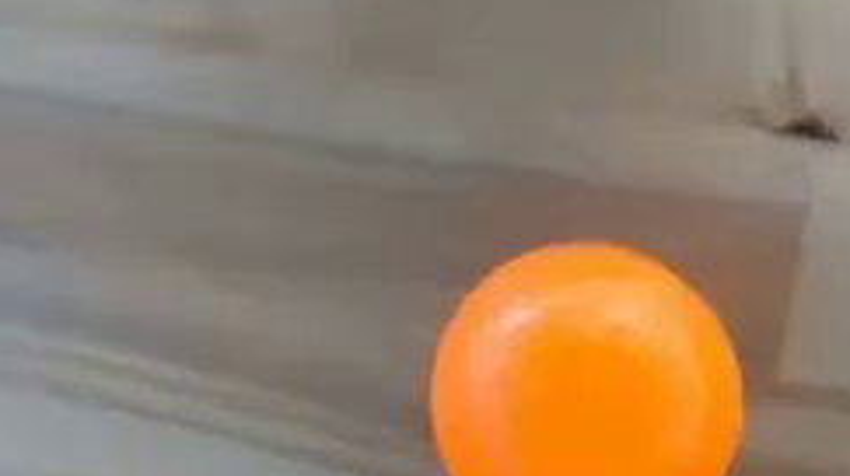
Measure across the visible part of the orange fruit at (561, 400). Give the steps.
True size ~ 5.1 cm
Edges: (428, 400), (743, 400)
Size in pixels = 743 - 428 = 315 px
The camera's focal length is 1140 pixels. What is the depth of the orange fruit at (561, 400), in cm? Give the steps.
Depth = focal length * true size / size in pixels = 1140 * 5.1 / 315 = 18.5 cm
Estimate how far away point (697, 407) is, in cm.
17.7
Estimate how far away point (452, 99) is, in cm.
21.9
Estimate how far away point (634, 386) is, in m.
0.175
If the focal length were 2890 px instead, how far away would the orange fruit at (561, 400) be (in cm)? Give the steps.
Depth = focal length * true size / size in pixels = 2890 * 5.1 / 315 = 46.8 cm
